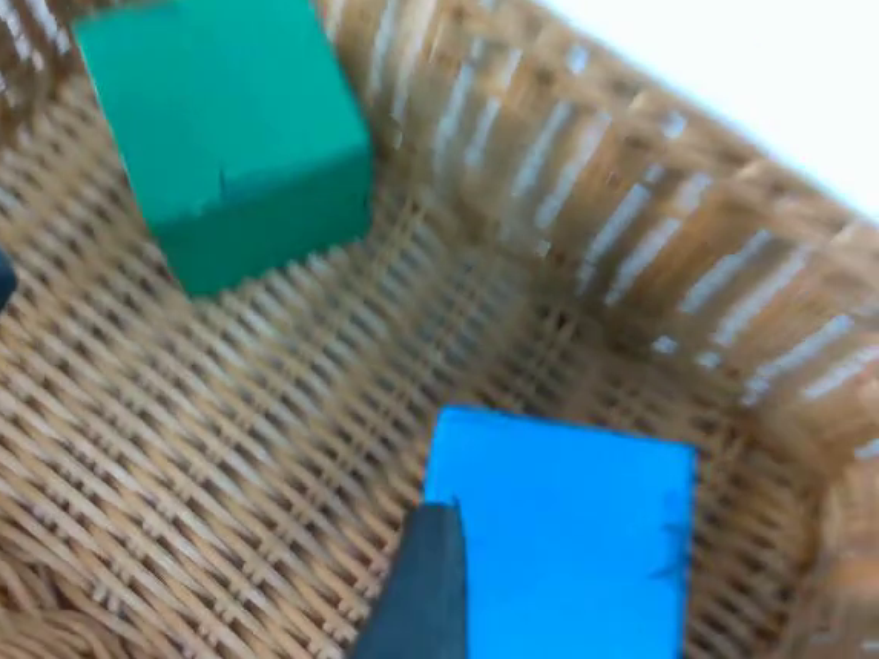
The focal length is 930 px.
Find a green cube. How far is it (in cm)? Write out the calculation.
Position in the image: (229, 106)
Opposite edges: (126, 165), (345, 83)
Size in pixels = √((345 - 126)² + (165 - 83)²) = 234 px
True size ≈ 4.8 cm
Distance from the camera = focal length · true size / size in pixels = 930 · 4.8 / 234 = 19.1 cm
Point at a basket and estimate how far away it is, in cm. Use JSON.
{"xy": [178, 475], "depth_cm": 22.8}
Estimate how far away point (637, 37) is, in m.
0.274
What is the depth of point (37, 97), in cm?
25.1
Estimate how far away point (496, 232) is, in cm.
24.2
